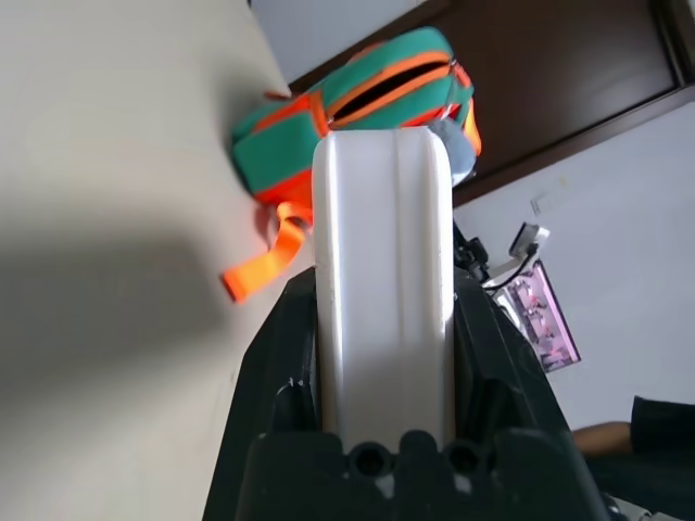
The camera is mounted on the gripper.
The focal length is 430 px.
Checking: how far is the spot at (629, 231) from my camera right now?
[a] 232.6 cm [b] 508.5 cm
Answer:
[a] 232.6 cm
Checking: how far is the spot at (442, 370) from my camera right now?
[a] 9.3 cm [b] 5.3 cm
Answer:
[a] 9.3 cm
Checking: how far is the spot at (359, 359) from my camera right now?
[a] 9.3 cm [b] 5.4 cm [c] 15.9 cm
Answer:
[a] 9.3 cm
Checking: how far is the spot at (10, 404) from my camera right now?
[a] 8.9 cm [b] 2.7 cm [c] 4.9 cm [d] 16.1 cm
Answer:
[d] 16.1 cm
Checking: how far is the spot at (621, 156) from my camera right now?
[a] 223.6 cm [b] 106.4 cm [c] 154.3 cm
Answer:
[a] 223.6 cm
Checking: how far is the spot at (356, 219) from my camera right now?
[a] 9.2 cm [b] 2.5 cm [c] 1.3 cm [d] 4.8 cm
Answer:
[a] 9.2 cm
